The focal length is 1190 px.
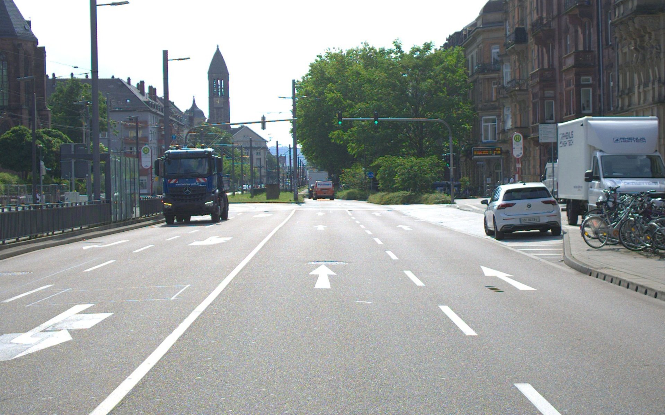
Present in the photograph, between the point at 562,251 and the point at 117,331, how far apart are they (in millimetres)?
15765

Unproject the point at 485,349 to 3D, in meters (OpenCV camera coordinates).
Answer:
(1.52, 1.42, 11.63)

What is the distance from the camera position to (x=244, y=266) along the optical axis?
2287cm

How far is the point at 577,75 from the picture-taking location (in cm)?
7039

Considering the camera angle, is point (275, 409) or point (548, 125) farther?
point (548, 125)

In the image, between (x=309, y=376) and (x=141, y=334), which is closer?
(x=309, y=376)

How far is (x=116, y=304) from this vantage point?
16.2 metres

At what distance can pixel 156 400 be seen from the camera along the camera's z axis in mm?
8765

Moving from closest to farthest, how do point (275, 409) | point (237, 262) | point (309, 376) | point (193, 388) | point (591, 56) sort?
point (275, 409) < point (193, 388) < point (309, 376) < point (237, 262) < point (591, 56)

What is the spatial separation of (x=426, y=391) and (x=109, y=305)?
809 cm

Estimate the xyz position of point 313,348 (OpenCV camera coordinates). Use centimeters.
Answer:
(-16, 143, 1170)

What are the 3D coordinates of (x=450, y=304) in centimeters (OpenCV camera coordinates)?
(160, 134, 1582)

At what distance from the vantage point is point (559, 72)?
262ft

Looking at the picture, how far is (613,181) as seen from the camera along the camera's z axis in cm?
3319

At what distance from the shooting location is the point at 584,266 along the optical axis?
21607 millimetres

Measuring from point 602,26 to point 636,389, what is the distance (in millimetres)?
61798

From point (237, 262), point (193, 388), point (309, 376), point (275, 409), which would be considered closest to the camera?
point (275, 409)

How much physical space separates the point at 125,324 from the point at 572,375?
233 inches

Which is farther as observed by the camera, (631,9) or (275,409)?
(631,9)

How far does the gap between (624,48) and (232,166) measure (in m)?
24.1

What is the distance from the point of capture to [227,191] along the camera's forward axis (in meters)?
53.9

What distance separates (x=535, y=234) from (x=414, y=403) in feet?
85.7

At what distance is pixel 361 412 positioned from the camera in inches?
325
